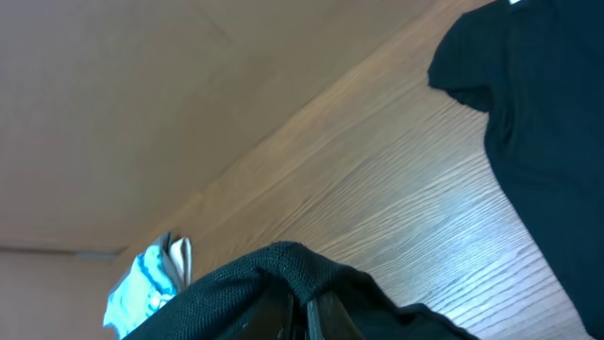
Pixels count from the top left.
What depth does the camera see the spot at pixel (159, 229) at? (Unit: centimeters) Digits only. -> 102.2
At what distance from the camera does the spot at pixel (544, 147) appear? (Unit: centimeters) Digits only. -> 46.8
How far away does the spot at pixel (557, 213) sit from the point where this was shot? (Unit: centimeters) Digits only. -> 43.2
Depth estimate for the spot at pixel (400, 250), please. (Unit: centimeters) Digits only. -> 54.6
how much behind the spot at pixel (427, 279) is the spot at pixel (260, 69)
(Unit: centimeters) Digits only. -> 19.4
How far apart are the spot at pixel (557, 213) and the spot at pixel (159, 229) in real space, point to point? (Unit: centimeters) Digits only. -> 103.1
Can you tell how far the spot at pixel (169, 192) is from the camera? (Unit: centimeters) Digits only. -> 92.5
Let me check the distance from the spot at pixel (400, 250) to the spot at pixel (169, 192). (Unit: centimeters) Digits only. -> 69.2
